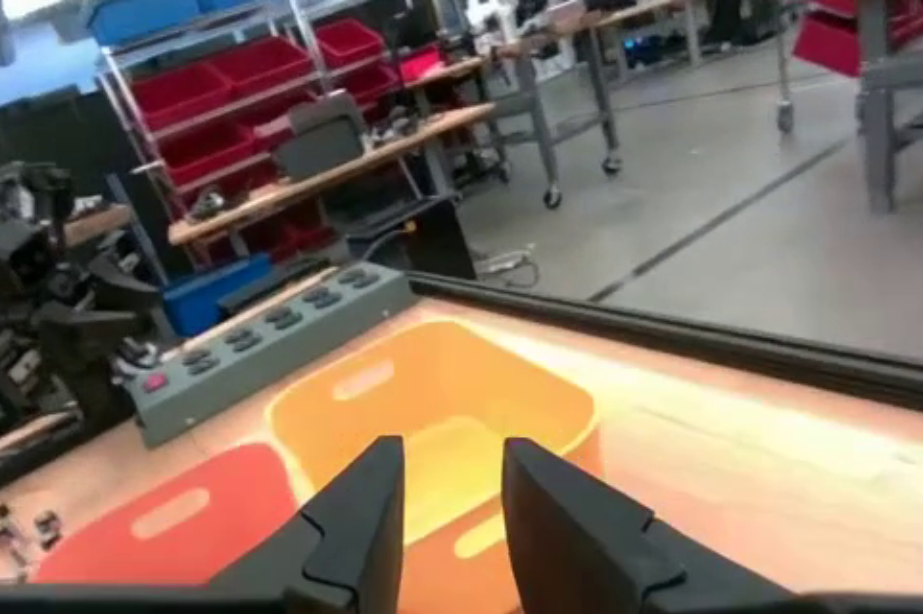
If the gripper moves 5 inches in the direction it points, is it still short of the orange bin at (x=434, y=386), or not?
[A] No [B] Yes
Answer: [B]
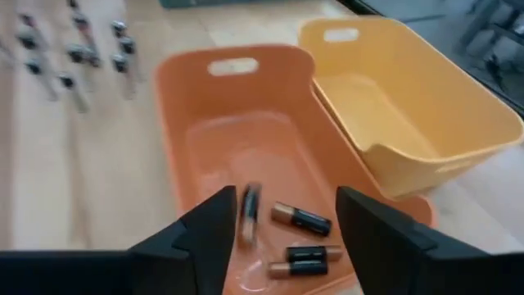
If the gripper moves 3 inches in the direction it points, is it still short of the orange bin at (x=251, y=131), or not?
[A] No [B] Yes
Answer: [B]
